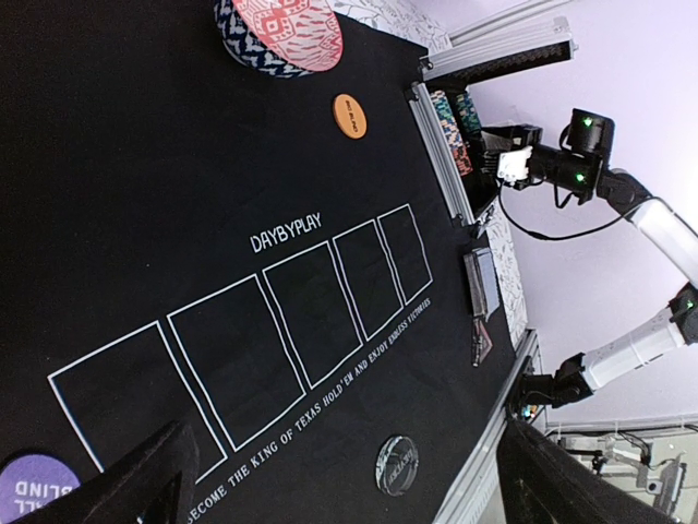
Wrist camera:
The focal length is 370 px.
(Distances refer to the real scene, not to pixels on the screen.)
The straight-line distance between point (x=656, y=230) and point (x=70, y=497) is 0.634 metres.
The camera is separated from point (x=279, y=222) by 0.268 metres.
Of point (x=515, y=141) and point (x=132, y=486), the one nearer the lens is point (x=132, y=486).
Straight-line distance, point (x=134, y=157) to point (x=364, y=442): 0.281 metres.
